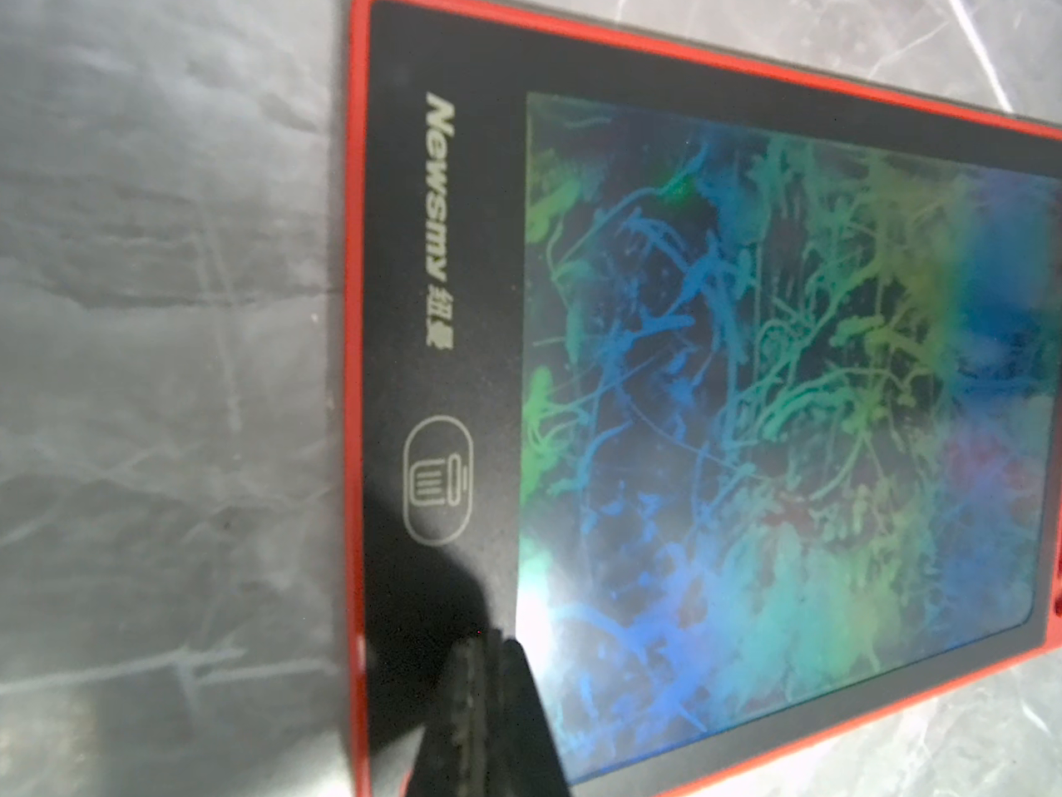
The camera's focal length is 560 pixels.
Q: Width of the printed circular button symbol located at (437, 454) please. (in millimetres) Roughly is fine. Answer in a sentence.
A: I'd estimate 12 mm.
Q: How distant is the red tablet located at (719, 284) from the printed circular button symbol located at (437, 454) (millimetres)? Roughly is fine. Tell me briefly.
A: Roughly 64 mm.
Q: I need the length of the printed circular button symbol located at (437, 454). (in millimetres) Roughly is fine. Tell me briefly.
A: Maybe 21 mm.
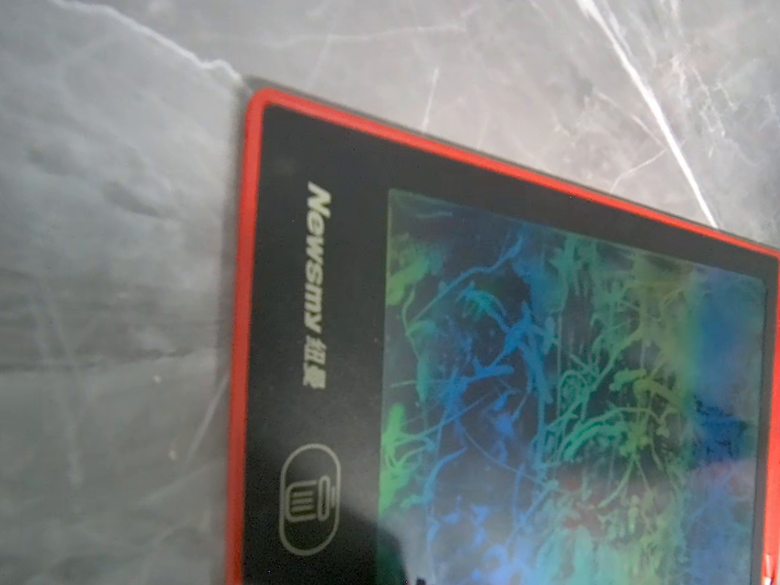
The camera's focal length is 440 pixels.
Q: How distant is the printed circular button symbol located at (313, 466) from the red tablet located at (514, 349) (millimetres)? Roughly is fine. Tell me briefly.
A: Roughly 54 mm.
